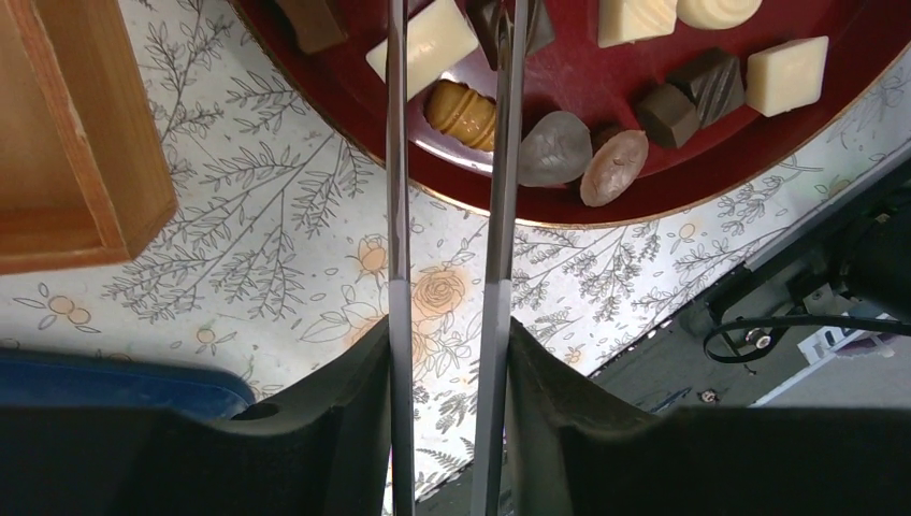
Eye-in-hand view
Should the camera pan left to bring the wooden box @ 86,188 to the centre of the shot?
Yes
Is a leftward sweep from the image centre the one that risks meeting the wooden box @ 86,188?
Yes
